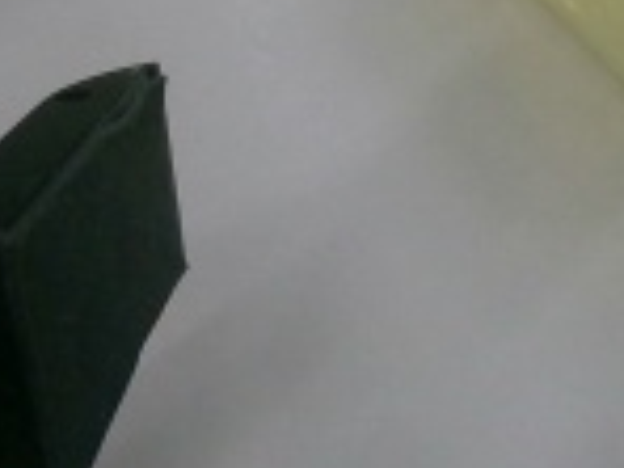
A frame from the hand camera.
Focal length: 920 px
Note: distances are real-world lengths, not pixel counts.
Input: Could you work out the distance between the spot at pixel (398, 234) and the spot at pixel (537, 191)? No need to be exact.
Output: 3 centimetres
Input: Is the camera more than 9 centimetres away from the spot at pixel (204, 40)?
Output: Yes
Input: From the camera, how far is the spot at pixel (90, 250)? No need to be exact.
Output: 9 centimetres
